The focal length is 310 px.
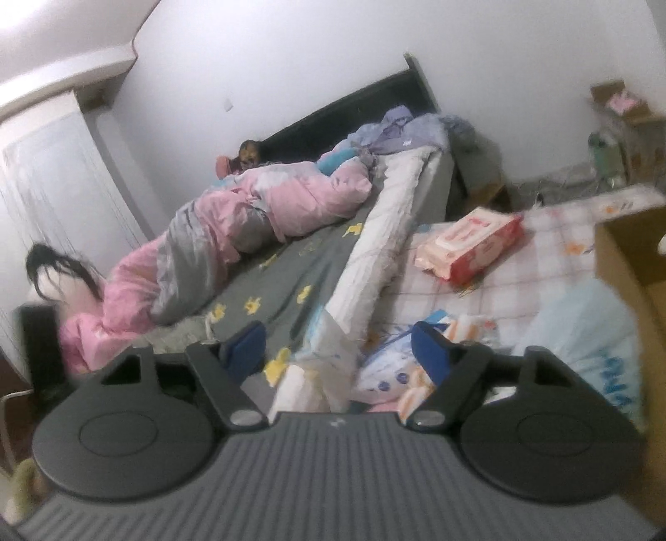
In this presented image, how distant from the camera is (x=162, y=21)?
6.754 feet

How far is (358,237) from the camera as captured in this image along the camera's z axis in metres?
0.79

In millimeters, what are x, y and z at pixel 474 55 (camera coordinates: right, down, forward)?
(807, -1164, 1412)

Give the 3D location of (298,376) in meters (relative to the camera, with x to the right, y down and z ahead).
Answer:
(-0.051, 0.166, 0.401)

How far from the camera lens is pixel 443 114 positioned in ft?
5.06

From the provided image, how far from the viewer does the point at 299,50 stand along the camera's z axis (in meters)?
1.85

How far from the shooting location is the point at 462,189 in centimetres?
190.4

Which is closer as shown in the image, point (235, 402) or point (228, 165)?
point (235, 402)

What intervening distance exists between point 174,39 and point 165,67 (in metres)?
0.32

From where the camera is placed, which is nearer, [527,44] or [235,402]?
[235,402]

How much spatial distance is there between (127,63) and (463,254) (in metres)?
3.83

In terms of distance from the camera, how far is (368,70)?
68.73 inches

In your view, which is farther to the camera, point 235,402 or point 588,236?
point 588,236

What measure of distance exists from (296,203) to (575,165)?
1.74 m

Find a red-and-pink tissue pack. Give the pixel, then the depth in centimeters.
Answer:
(470, 243), 50.1 centimeters

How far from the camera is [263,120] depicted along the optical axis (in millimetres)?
2298

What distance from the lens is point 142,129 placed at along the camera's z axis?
116.50 inches

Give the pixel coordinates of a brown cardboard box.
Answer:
[628, 249]

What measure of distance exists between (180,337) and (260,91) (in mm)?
2118
